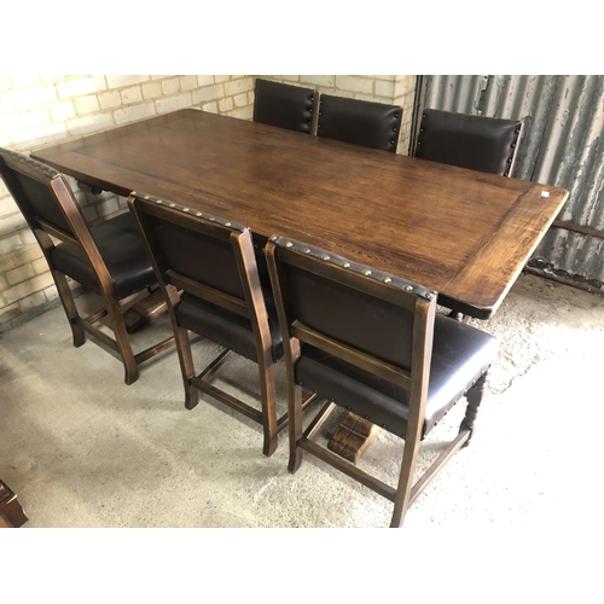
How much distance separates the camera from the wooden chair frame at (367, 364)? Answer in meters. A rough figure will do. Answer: 2.0 meters
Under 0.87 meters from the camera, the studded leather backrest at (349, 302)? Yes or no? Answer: no
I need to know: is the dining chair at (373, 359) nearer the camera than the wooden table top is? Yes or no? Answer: yes
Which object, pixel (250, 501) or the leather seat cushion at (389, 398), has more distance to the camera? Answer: pixel (250, 501)
